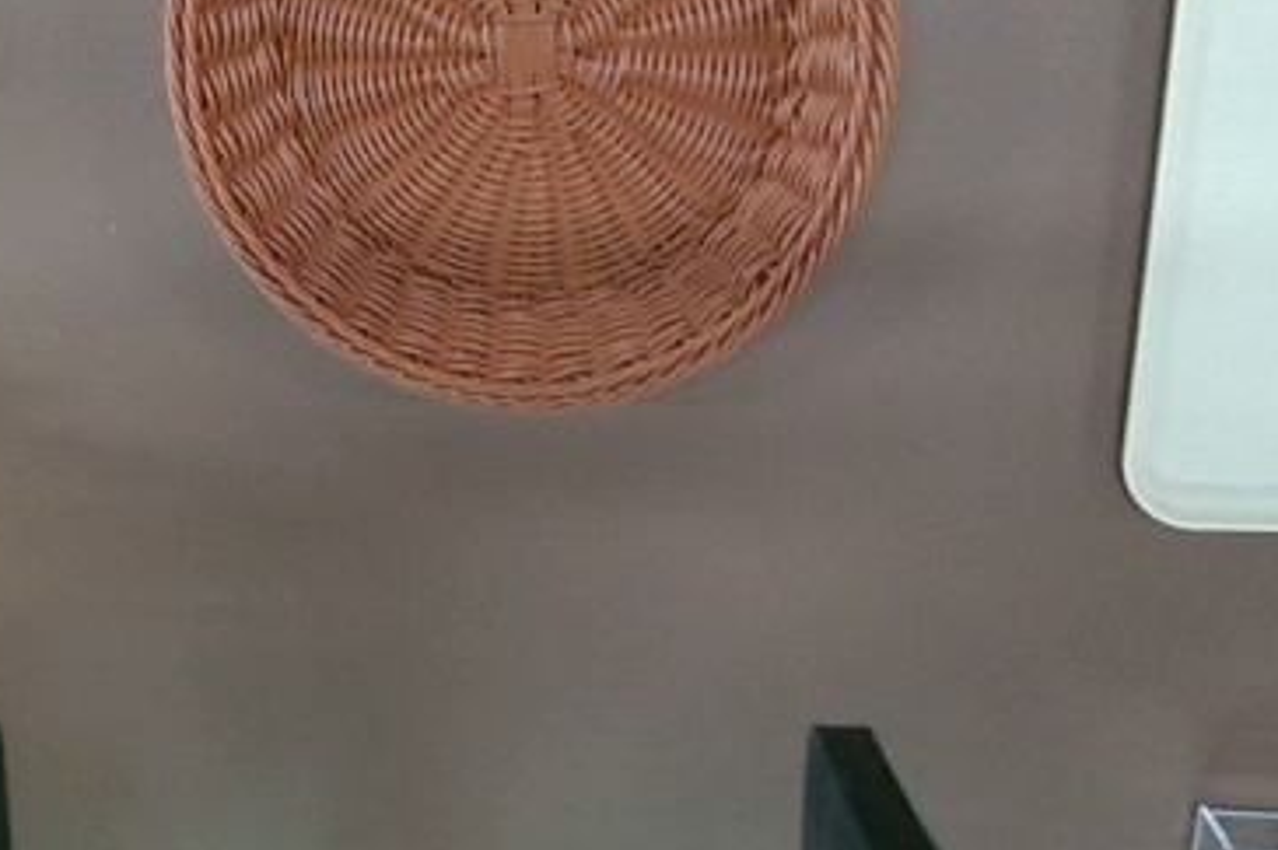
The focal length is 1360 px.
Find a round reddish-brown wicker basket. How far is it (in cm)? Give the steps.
Position in the image: (533, 40)
Opposite edges: (169, 36), (898, 36)
Size in pixels = 898 - 169 = 729 px
Actual size ~ 28.8 cm
Distance from the camera = focal length * actual size / size in pixels = 1360 * 28.8 / 729 = 53.7 cm
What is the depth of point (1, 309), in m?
0.650
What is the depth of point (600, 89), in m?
0.578
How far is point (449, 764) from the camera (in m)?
0.692
